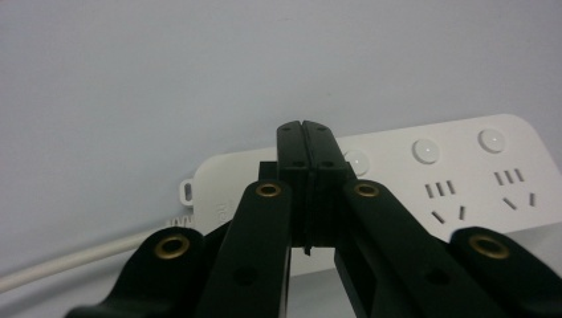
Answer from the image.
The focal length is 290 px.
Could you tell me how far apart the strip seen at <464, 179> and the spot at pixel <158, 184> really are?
about 0.182m

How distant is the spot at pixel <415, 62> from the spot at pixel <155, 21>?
about 0.214m

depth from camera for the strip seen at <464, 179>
about 0.160m

